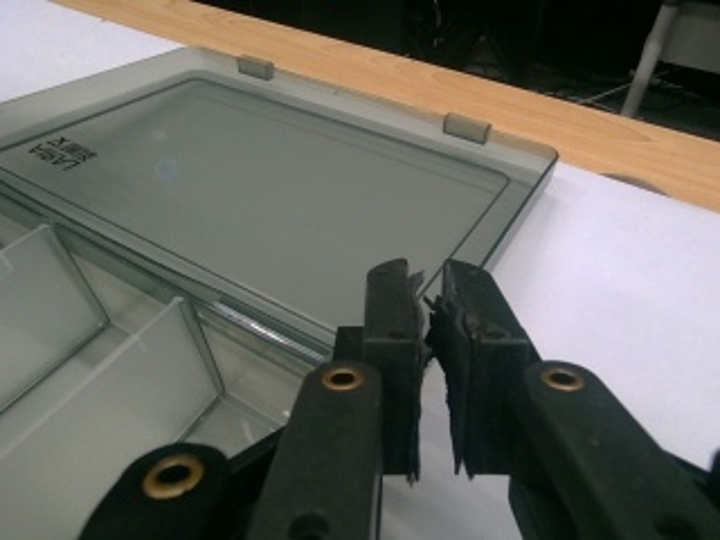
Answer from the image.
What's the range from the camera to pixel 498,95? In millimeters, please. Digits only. 299
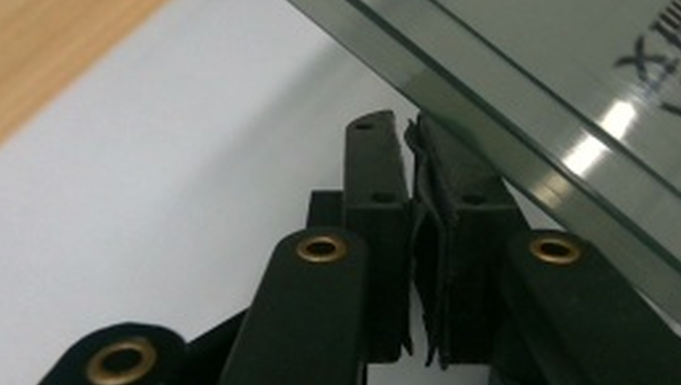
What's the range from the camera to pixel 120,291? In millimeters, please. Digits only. 126
